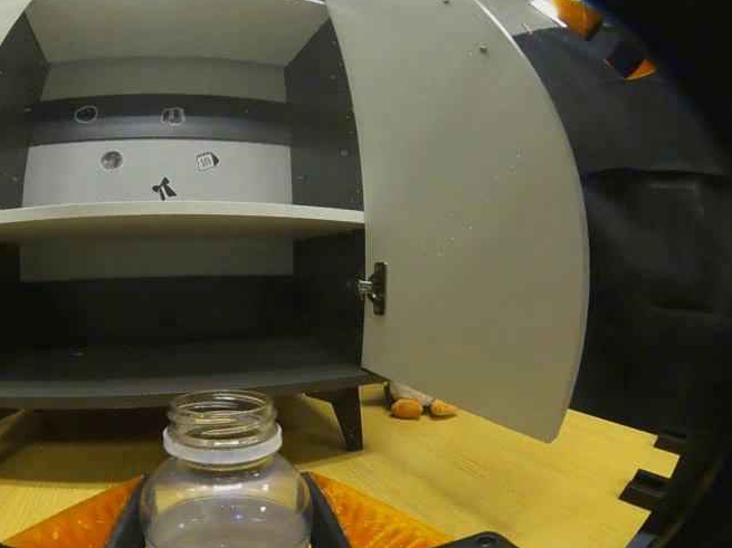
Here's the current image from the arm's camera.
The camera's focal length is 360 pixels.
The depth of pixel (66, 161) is 15.8 inches.
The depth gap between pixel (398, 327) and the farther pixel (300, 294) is 8.3 inches.
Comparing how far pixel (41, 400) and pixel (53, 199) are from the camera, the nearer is pixel (41, 400).
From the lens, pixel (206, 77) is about 21.3 inches away.
